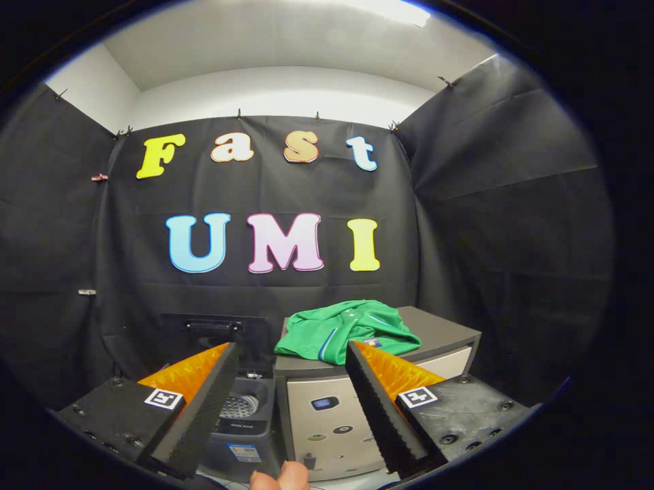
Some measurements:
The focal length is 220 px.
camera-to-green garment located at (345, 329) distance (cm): 35.7
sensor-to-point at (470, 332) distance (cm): 35.0
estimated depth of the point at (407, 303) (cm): 109.2
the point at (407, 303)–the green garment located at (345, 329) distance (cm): 85.6
